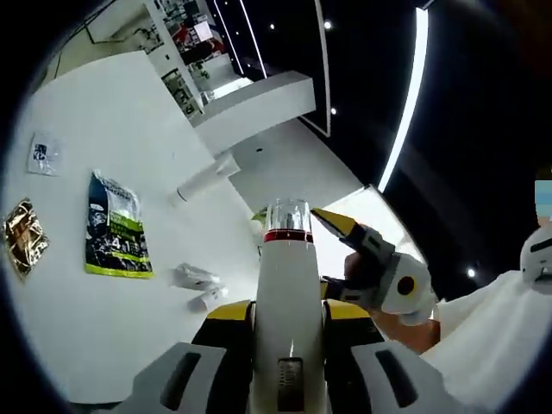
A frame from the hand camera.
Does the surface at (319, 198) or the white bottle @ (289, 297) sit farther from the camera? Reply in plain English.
That's the surface at (319, 198).
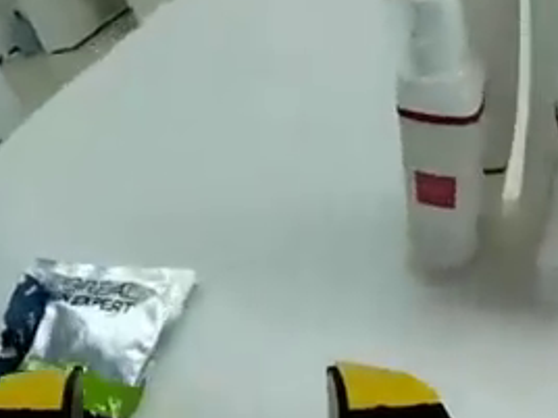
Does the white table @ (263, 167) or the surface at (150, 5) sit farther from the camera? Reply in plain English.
That's the surface at (150, 5).
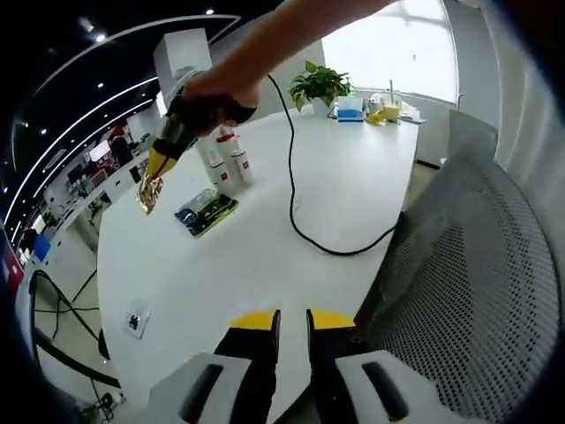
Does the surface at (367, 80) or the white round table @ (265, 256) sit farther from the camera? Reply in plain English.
That's the surface at (367, 80).
